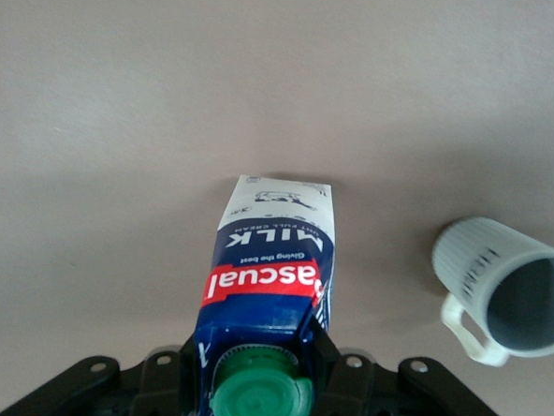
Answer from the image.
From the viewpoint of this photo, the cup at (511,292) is 0.32 m away.
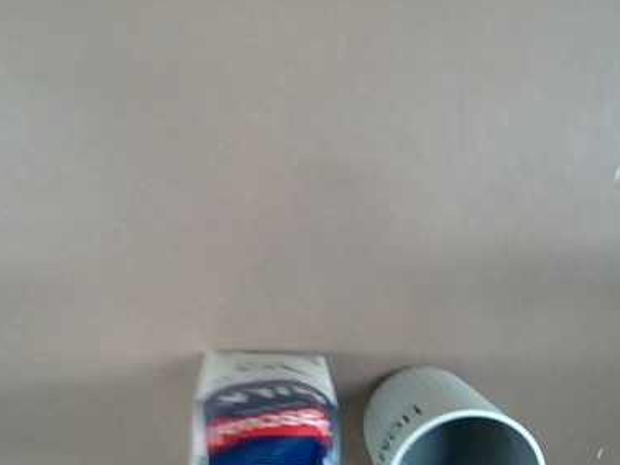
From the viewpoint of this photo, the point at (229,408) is 0.25 m away.
